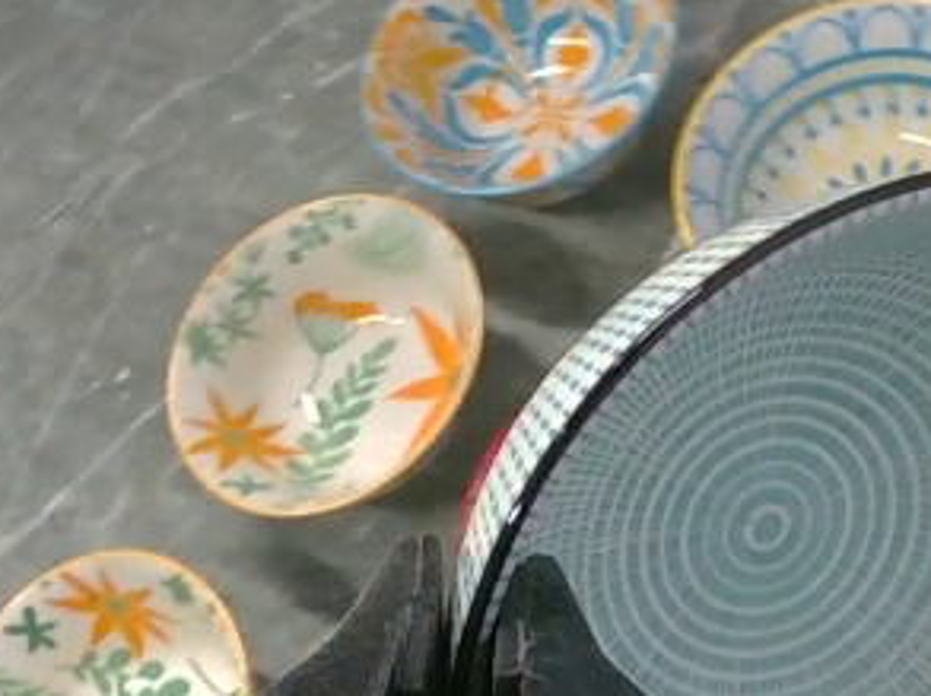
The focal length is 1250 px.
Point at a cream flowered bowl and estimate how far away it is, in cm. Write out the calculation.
Location: (332, 341)
Opposite edges: (236, 508), (412, 206)
Size in the image = √((412 − 236)² + (508 − 206)²) = 350 px
True size ≈ 12.2 cm
Distance = focal length × true size ÷ size in the image = 1250 × 12.2 ÷ 350 = 43.6 cm
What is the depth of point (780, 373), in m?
0.155
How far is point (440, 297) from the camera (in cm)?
45.6
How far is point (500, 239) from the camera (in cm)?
48.8
